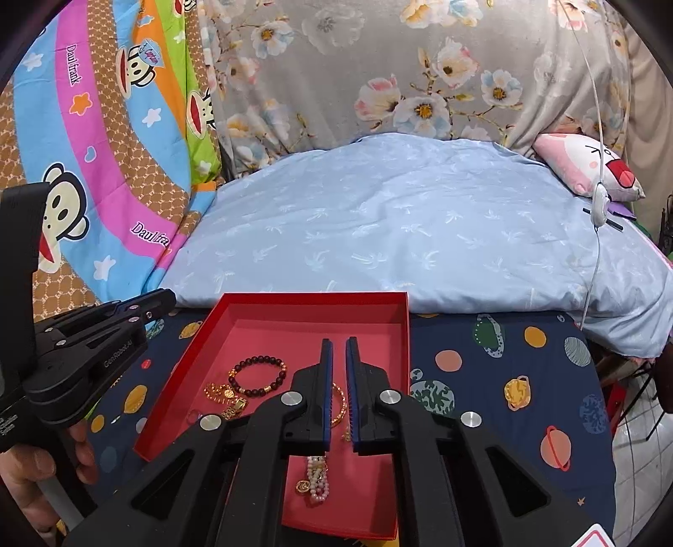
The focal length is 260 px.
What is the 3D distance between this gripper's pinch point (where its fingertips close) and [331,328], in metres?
0.188

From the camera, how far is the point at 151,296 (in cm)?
15.5

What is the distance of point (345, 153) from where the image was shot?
0.879 meters

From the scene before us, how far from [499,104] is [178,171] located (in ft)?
3.575

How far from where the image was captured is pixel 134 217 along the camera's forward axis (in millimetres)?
459

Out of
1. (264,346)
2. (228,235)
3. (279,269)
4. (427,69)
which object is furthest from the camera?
(427,69)

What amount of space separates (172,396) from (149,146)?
0.666 meters

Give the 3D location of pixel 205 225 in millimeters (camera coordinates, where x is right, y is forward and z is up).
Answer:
(-327, 578, 143)

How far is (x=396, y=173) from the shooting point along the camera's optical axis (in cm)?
66.5

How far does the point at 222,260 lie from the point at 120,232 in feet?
0.931

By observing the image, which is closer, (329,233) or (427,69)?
(329,233)

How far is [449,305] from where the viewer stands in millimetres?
289

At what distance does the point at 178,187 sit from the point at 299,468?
687 mm

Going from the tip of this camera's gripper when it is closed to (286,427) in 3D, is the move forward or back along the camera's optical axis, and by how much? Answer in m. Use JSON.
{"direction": "back", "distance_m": 0.061}

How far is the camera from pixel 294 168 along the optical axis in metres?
0.838

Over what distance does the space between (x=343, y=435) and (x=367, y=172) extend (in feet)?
2.253

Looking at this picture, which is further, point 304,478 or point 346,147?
point 346,147

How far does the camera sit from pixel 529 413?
0.180 metres

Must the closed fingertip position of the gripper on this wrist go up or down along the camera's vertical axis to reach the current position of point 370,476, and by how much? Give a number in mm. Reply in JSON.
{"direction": "down", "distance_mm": 125}

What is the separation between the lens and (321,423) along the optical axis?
7.0 centimetres

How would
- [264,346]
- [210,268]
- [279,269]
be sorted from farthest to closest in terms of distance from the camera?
[210,268], [279,269], [264,346]

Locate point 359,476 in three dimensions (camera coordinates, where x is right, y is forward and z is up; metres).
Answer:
(0.018, 0.175, -0.162)

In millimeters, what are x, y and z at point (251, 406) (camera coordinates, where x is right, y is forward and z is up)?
(-91, 243, -130)

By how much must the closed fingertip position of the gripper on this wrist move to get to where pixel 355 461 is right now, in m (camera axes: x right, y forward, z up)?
(0.014, 0.057, -0.117)

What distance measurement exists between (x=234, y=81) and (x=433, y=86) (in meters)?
0.755

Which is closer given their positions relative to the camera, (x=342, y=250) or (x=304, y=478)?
(x=304, y=478)

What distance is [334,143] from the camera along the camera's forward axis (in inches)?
36.93
